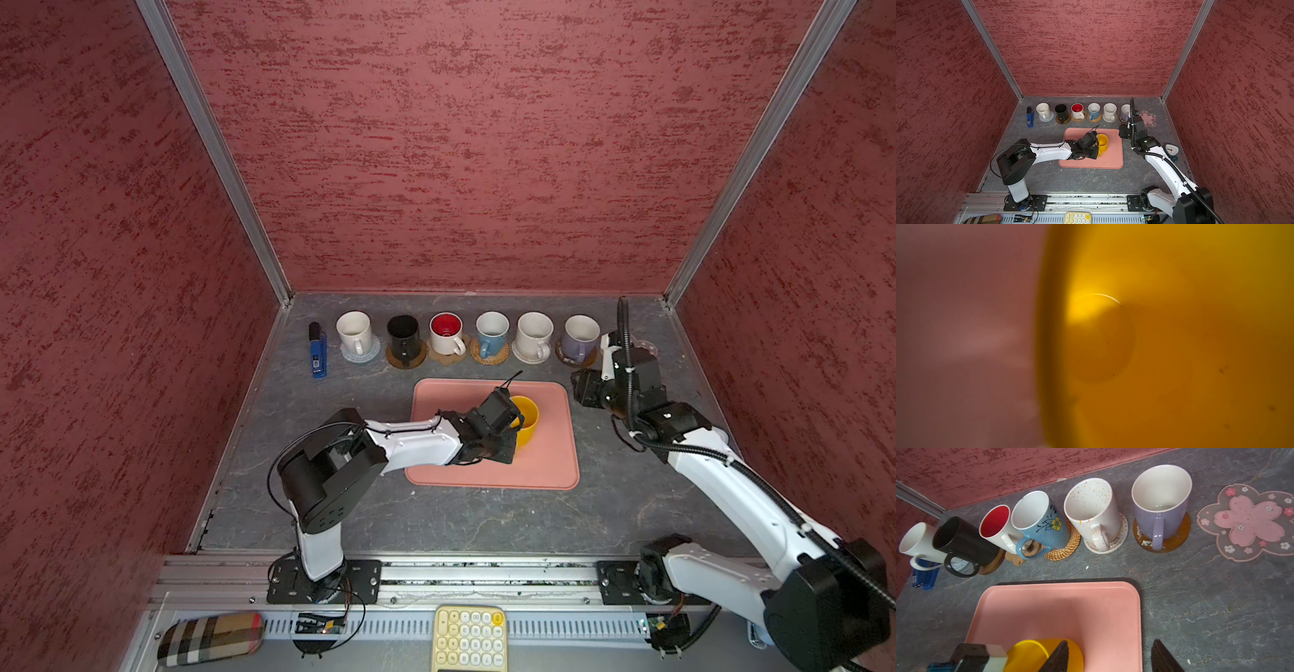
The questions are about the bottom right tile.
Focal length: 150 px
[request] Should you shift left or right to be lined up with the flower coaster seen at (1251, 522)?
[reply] right
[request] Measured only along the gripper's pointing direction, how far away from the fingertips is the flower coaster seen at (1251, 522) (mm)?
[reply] 202 mm
